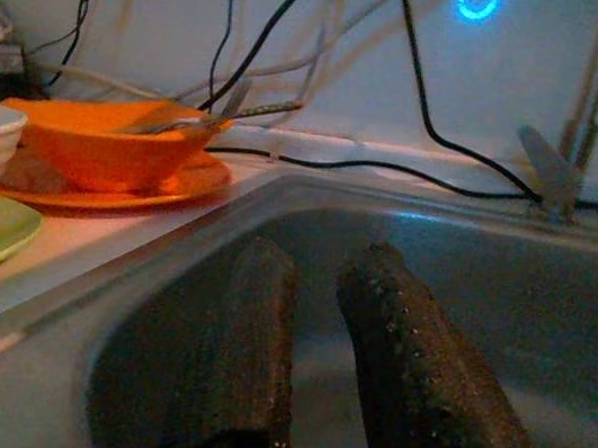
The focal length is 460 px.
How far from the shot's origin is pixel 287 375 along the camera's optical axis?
0.206 feet

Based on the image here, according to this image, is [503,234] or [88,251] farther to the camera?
[503,234]

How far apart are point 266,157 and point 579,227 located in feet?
1.06

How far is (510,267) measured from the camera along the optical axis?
382mm

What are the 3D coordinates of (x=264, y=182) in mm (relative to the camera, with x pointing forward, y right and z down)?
(448, -36, -41)

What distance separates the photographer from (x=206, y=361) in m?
0.06

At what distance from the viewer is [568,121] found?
1.292ft

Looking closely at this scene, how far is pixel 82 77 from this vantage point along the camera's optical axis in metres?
0.60

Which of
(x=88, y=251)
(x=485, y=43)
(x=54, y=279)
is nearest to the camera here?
(x=54, y=279)

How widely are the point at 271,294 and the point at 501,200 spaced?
421 mm

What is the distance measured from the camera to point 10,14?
62.4 cm

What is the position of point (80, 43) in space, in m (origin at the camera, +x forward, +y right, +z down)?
(0.586, -0.289, -0.239)

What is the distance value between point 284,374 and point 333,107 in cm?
45.3

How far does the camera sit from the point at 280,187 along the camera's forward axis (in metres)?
0.43

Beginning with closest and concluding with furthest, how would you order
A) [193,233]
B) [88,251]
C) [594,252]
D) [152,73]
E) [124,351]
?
1. [124,351]
2. [88,251]
3. [193,233]
4. [594,252]
5. [152,73]

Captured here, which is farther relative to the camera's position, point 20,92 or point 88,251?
point 20,92

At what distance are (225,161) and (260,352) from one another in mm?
458

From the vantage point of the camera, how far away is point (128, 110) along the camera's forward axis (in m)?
0.45

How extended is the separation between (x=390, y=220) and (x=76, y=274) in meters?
0.27

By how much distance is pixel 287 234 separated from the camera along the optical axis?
1.242ft

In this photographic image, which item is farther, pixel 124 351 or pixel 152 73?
pixel 152 73

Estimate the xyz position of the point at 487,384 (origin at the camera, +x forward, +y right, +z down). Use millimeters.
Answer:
(61, 26, 22)
